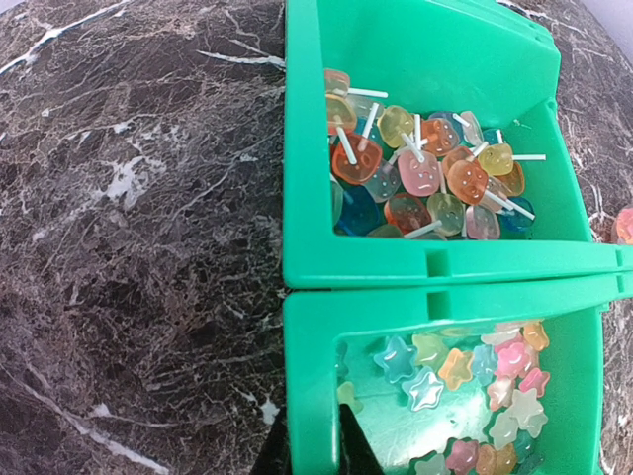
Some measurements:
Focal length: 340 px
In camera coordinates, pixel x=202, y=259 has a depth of 14.9 centimeters.
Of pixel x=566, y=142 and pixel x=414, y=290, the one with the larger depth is pixel x=566, y=142.
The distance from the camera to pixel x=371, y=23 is 12.3 centimeters.
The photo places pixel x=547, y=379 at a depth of 14.3 centimeters.
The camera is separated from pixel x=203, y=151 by 16.4 centimeters.
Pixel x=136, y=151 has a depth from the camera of 15.8 centimeters.
